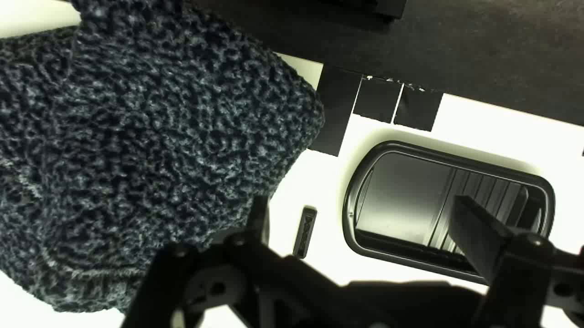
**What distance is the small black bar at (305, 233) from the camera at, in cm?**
43.3

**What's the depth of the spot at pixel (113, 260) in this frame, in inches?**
11.5

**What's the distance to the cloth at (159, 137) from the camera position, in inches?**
11.7

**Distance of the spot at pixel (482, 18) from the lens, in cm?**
109.6

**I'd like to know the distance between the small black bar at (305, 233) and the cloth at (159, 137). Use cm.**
22.2

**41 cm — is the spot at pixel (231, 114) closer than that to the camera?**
Yes.

